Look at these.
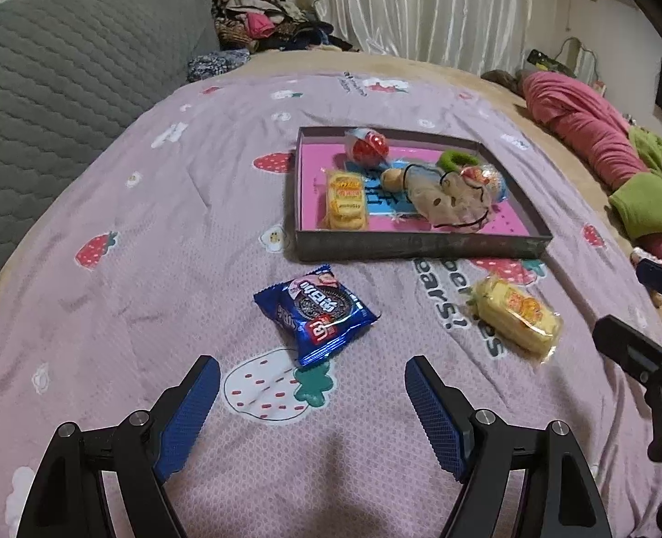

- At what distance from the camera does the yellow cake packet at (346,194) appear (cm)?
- 27.9 centimeters
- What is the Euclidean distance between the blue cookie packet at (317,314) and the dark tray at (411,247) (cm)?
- 12.2 centimeters
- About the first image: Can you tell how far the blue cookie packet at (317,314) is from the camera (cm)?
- 19.9 centimeters
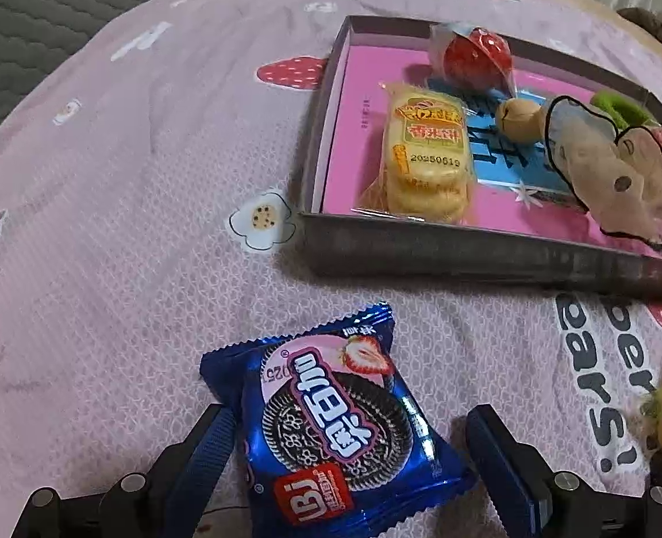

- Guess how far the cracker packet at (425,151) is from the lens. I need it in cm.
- 14.2 centimeters
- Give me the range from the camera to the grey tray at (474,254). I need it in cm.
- 12.8 centimeters
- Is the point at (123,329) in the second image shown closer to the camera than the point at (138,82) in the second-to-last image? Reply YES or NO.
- YES
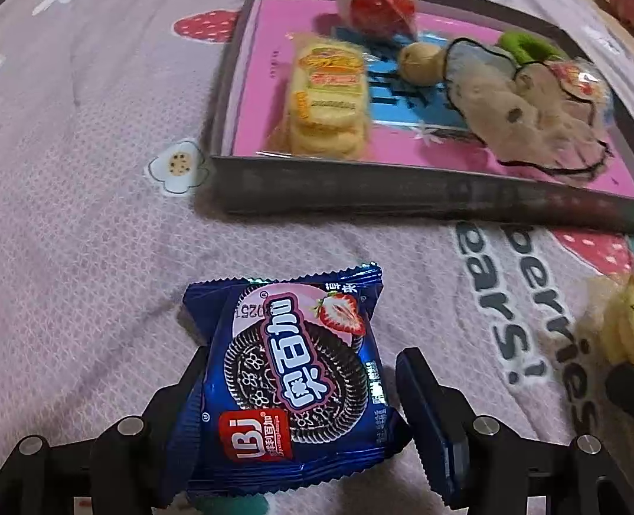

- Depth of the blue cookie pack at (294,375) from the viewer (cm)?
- 9.7 centimeters
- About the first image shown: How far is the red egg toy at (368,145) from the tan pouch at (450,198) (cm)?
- 12.5 centimeters
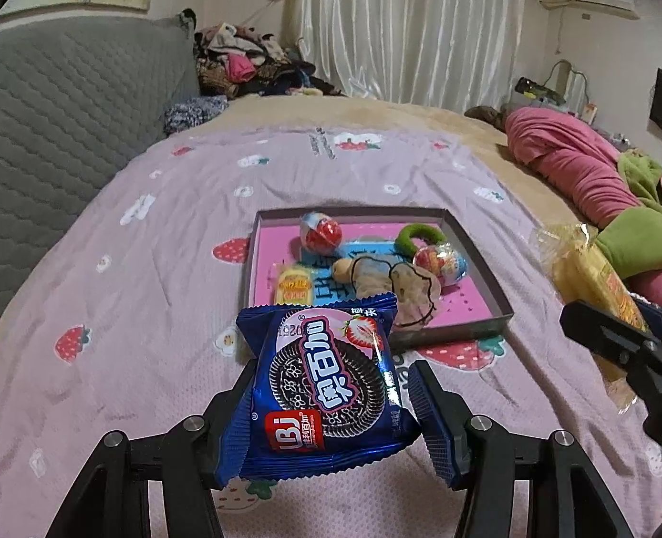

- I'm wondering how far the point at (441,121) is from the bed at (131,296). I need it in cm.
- 134.5 centimeters
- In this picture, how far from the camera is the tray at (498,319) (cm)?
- 29.5 centimeters
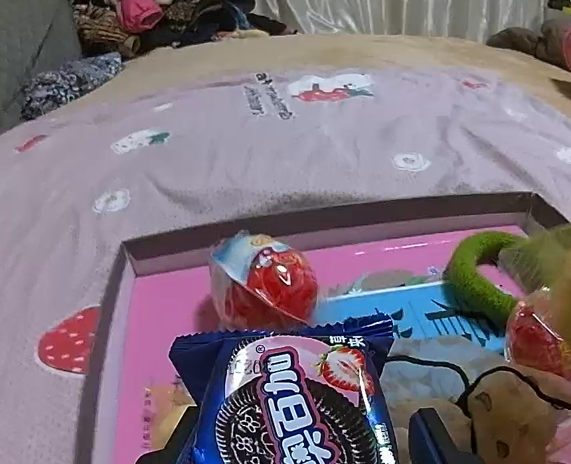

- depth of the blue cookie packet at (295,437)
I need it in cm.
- 9.0 centimeters
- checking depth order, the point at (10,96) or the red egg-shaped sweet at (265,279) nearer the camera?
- The red egg-shaped sweet at (265,279)
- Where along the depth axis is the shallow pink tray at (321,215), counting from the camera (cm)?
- 27.3 centimeters
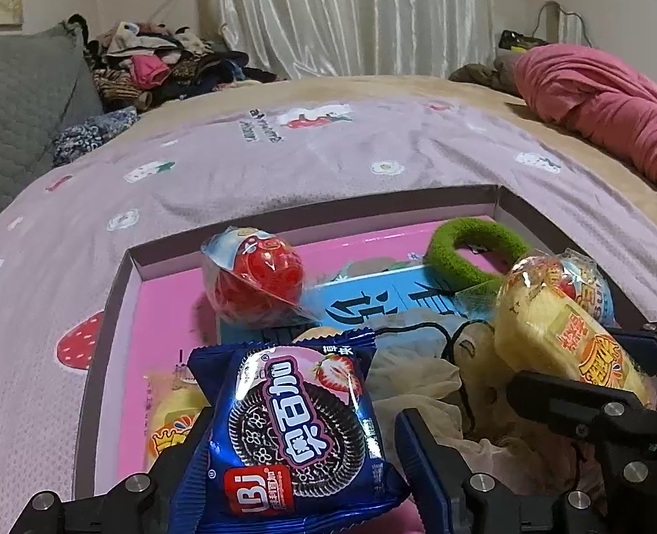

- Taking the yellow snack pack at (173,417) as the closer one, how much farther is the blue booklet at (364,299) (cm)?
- 8.8 centimeters
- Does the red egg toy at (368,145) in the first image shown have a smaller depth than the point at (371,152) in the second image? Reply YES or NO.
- NO
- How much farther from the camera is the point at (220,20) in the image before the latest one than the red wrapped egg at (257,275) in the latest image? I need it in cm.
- 143.0 centimeters
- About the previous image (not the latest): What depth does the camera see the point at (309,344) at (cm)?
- 10.8 centimeters
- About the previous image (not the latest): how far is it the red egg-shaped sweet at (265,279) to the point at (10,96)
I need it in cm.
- 101.8 centimeters
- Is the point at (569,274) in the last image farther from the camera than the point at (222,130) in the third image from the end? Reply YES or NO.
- NO
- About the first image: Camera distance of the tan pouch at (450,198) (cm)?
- 26.3 centimeters
